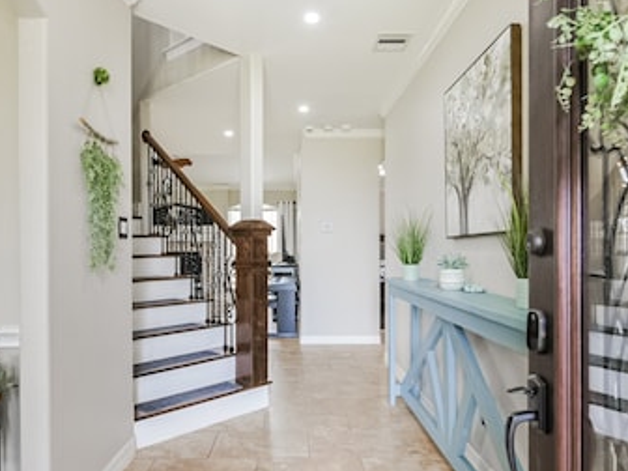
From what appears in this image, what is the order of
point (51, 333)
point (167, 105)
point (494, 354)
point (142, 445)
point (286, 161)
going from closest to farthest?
1. point (51, 333)
2. point (494, 354)
3. point (142, 445)
4. point (167, 105)
5. point (286, 161)

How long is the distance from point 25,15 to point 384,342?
5198 millimetres

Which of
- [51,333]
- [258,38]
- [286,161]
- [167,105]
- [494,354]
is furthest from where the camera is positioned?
[286,161]

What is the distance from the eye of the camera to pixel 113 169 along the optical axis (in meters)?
2.35

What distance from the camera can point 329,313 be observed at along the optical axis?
6093 mm

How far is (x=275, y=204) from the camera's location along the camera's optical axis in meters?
11.1

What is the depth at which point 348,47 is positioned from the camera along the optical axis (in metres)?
3.56

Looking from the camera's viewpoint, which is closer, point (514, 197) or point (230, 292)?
point (514, 197)

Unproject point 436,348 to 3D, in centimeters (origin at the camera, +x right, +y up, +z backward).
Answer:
(77, -72, -303)

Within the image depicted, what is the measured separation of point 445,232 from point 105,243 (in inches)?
80.3

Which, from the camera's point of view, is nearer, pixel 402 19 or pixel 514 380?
pixel 514 380

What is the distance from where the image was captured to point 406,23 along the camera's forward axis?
3.18 meters

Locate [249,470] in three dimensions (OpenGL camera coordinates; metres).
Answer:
(-0.35, -1.26, -2.52)

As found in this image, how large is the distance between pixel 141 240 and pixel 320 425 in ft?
6.95

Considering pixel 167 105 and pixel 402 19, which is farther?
pixel 167 105

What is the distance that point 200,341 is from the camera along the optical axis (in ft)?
11.8

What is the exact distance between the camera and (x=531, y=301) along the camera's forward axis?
1015 millimetres

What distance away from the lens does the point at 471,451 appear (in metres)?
2.45

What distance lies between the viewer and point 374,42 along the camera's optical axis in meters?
3.46

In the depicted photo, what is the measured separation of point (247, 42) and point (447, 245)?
1997mm

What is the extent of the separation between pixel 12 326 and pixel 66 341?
0.75 ft

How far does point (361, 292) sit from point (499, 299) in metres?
4.01

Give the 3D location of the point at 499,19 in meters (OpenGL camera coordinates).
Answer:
(0.88, 1.02, -2.36)
